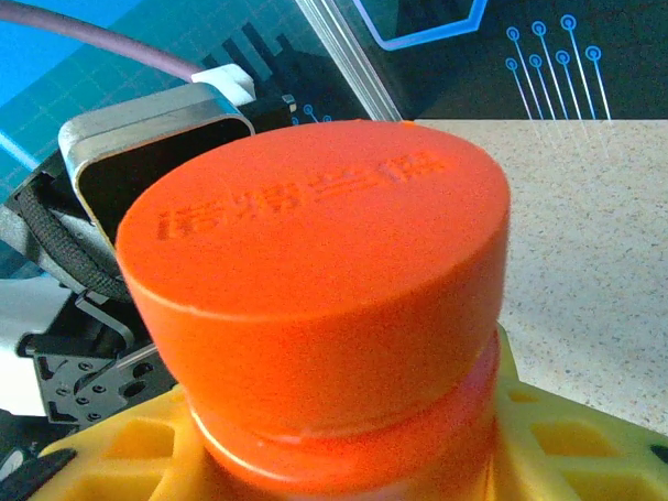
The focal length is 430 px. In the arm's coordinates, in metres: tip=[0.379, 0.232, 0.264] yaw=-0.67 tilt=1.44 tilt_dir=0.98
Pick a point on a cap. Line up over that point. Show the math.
Cap: at (319, 259)
Spot straight below the gripper: (360, 401)
Gap right in the image ≈ 0.022 m (measured parallel to the ground, though from here the point appears left of the landing spot)
Gap up in the image ≈ -0.017 m (measured parallel to the ground, though from here the point appears above the landing spot)
Image right, in the arm's axes = (cos(yaw), sin(yaw)) = (cos(-0.67), sin(-0.67)) = (0.784, -0.621)
Image up, in the arm's axes = (-sin(yaw), cos(yaw)) = (0.621, 0.784)
Move = gap right × image right + gap up × image up = 0.022 × (0.784, -0.621) + (-0.017) × (0.621, 0.784) = (0.007, -0.027) m
Target = tip + move = (0.379, 0.232) + (0.007, -0.027) = (0.386, 0.205) m
Length of the move = √(0.007² + (-0.027)²) = 0.028 m
Lined up before moving (within 0.02 m)? 0.028 ≥ 0.02, so no
